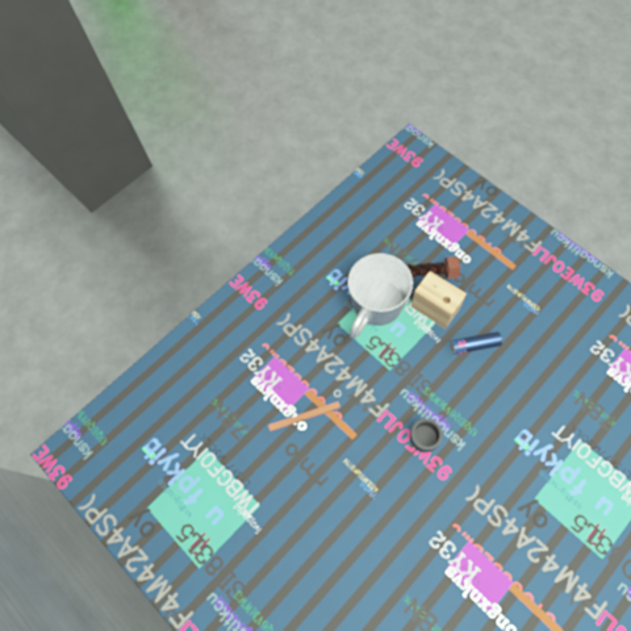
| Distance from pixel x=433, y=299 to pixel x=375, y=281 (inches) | 4.2 inches |
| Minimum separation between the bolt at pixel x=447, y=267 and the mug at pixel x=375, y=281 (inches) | 0.5 inches |
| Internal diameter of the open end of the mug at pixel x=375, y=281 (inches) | 3.3 inches |
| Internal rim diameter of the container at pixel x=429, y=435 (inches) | 1.3 inches |
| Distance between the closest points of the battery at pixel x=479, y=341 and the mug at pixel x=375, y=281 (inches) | 3.2 inches |
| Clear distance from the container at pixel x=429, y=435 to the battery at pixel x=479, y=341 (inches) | 4.2 inches |
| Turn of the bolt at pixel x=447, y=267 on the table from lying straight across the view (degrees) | 3° |
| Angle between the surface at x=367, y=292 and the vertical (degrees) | 89° |
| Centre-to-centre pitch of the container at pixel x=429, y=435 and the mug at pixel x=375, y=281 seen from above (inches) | 8.3 inches |
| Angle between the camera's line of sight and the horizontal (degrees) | 67° |
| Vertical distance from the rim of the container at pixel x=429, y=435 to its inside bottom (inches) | 1.0 inches |
